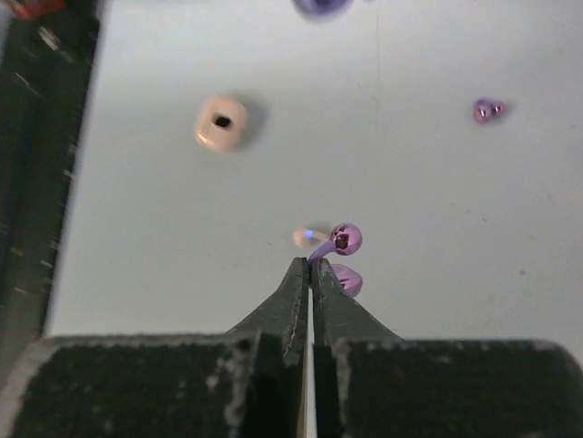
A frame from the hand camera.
the beige case how wide
1.8 in
Q: distance between the beige case at 222,119 and the purple earbud at 343,243?
11.0 in
From the camera, how far is the purple earbud at 343,243?
5.9 in
